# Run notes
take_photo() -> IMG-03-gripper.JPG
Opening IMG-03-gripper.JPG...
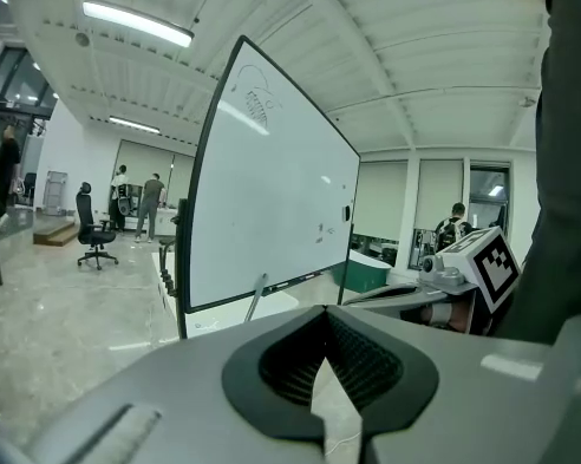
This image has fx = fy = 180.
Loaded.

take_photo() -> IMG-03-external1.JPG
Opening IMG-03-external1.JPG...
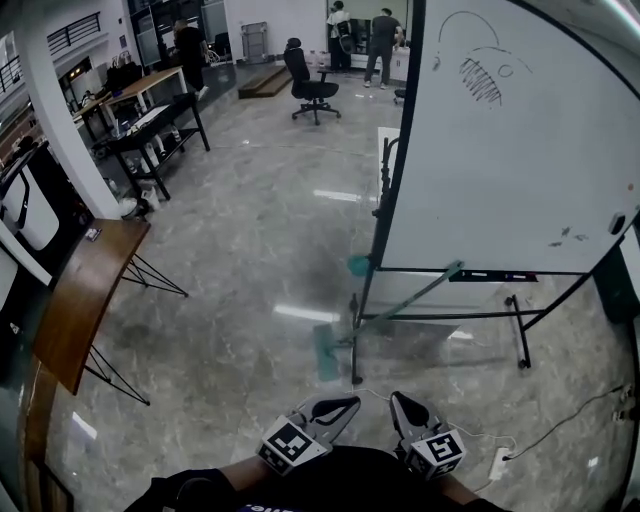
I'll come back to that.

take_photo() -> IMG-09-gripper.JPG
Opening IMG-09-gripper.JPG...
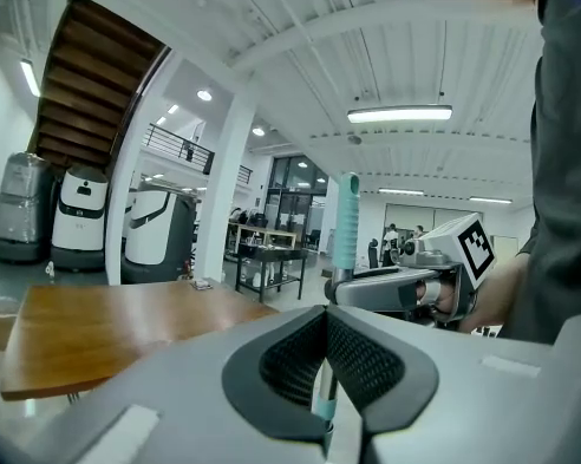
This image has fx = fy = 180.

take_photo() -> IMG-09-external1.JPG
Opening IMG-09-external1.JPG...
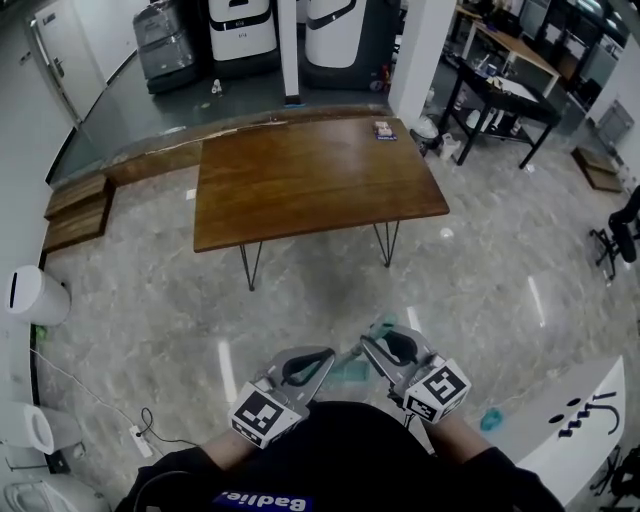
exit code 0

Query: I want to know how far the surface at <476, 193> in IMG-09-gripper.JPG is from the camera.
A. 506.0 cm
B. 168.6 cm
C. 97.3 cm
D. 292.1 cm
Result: D
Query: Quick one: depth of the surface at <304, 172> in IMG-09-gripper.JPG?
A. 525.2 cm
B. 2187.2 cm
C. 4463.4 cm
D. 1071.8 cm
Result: A
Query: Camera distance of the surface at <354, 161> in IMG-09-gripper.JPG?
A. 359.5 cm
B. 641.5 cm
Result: A
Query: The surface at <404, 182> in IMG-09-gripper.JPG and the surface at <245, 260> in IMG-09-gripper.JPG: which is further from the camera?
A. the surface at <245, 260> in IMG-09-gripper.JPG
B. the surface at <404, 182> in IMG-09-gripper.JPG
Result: B
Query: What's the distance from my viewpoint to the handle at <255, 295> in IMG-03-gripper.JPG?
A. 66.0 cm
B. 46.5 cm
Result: A
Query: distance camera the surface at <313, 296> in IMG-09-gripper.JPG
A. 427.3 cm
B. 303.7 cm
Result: B
